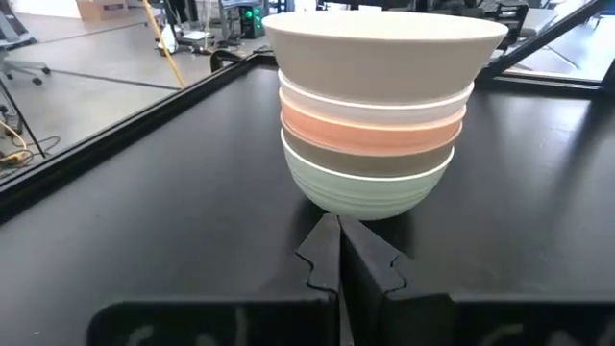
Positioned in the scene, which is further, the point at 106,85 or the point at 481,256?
the point at 106,85

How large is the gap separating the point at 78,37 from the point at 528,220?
665.8cm

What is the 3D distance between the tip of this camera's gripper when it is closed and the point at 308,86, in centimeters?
12.7

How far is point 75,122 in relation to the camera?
102.21 inches

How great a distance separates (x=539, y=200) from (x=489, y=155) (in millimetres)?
93

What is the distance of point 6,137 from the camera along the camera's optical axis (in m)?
2.416

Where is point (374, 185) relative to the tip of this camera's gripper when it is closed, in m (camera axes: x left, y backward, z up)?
(-0.037, -0.119, 0.012)

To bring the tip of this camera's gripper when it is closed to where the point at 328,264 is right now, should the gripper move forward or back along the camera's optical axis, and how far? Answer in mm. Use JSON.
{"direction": "back", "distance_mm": 41}

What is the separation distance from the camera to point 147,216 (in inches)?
11.88

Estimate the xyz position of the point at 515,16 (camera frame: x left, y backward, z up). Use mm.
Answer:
(-283, -423, 219)

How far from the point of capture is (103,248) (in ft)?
0.877

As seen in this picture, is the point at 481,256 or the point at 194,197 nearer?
the point at 481,256

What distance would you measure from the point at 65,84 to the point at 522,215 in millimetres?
4321

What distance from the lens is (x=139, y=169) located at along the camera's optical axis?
14.50 inches

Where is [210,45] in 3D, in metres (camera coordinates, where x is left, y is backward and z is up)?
(1.506, -4.706, 1.983)

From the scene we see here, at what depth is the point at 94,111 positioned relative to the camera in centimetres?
278.3

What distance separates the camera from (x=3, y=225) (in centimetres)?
28.8

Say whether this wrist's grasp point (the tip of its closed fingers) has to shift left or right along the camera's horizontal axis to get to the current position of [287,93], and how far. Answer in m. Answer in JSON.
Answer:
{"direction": "left", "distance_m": 0.027}

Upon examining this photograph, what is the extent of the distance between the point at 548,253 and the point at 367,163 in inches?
7.50

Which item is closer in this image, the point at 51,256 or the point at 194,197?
the point at 51,256

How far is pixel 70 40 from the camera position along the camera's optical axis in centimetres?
494.8

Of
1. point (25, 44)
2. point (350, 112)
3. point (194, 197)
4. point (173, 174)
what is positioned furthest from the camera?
point (25, 44)

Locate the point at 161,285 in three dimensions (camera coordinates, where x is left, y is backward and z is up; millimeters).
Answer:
(114, -238, -85)

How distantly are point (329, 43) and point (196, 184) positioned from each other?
235 millimetres

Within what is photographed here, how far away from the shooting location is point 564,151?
0.418 m

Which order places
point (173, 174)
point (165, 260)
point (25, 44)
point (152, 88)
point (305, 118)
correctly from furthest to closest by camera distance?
point (25, 44)
point (152, 88)
point (173, 174)
point (165, 260)
point (305, 118)

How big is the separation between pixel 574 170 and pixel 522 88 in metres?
0.317
